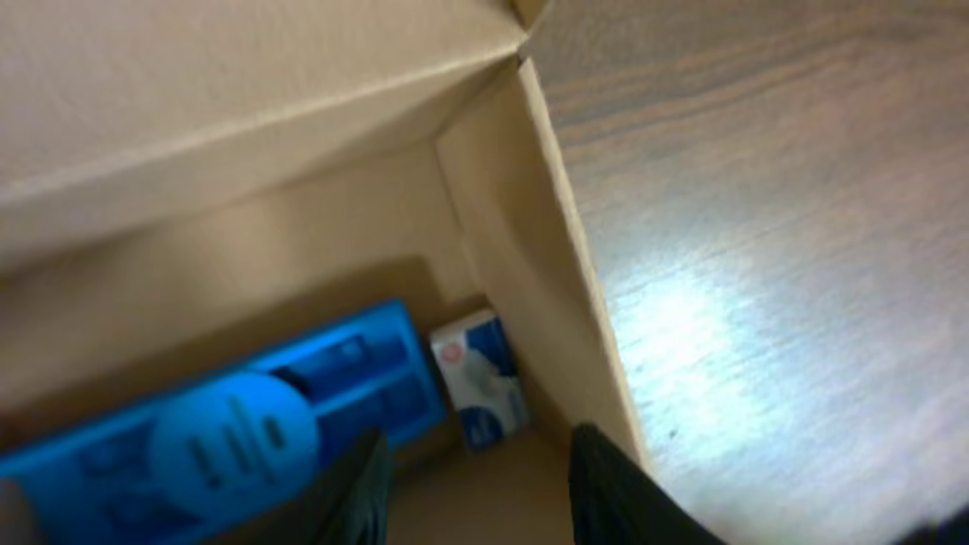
Q: How far is it from the fingertips to the small white-and-blue box located at (x=470, y=342) (centimetres)?
A: Approximately 10.7 centimetres
